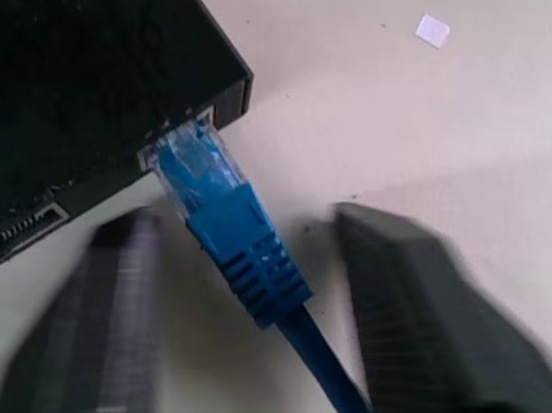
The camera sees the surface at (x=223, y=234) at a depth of 91 mm.
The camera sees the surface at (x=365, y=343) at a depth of 84 mm.
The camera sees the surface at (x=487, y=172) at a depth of 112 mm.
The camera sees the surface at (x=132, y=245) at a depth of 81 mm.
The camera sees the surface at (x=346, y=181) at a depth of 109 mm.
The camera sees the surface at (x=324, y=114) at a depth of 111 mm.
